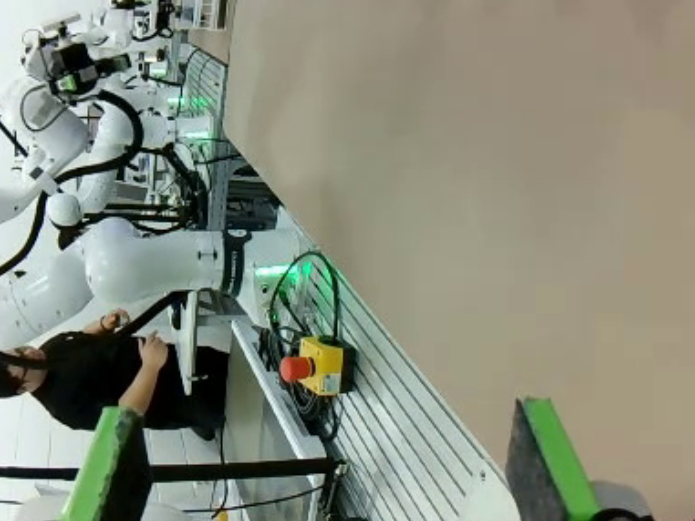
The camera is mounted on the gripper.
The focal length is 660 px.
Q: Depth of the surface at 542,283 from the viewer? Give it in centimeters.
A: around 38.0 centimeters
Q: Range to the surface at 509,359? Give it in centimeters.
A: around 40.6 centimeters
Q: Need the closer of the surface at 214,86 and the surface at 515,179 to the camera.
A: the surface at 515,179
